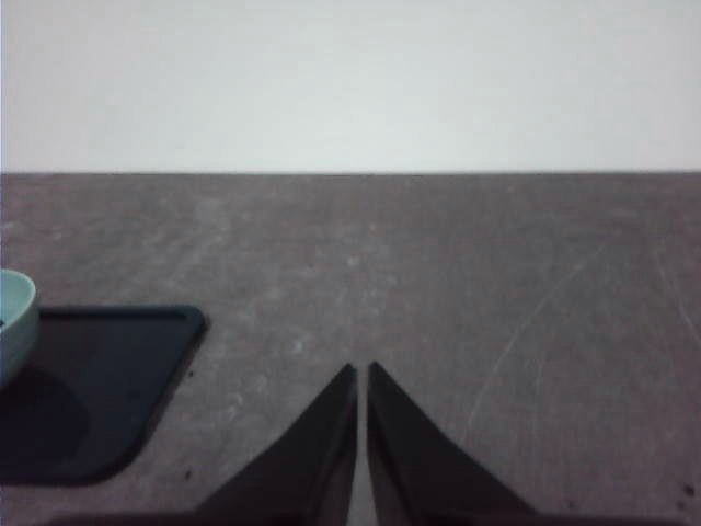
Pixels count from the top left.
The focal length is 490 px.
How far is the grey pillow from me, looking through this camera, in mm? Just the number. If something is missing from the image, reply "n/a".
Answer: n/a
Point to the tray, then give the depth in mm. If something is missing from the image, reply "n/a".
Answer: (100,382), 326 millimetres
